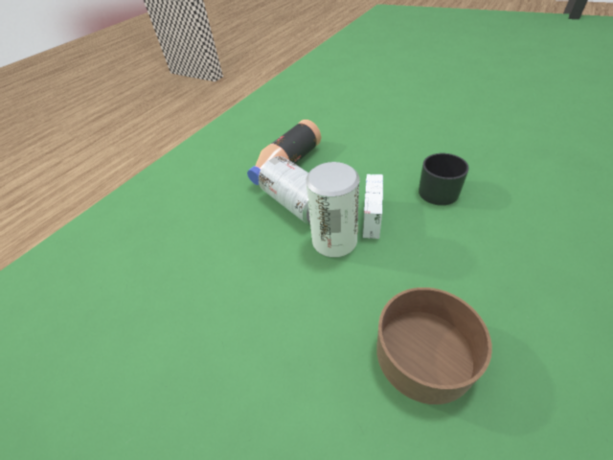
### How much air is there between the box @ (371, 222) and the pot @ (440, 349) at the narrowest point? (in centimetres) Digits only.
12.1

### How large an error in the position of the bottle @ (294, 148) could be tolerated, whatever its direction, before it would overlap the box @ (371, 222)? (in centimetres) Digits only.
14.8

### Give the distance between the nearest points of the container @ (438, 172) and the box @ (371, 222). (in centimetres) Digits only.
6.4

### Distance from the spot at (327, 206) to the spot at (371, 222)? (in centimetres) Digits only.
9.8

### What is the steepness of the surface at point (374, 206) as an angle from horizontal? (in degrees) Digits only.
0

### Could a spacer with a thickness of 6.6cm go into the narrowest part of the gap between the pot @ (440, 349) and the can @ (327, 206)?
yes

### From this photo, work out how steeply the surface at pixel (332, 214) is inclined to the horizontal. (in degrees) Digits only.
90

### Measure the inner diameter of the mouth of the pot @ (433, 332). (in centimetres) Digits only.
10.1

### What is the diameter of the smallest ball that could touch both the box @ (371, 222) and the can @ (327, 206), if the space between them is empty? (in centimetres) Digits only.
0.9

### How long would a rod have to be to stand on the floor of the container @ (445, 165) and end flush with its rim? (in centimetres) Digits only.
4.7

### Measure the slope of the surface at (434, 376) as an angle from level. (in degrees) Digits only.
0

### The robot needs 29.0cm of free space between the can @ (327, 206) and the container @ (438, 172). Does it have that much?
no

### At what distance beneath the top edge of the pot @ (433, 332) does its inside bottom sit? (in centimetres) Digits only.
4.7

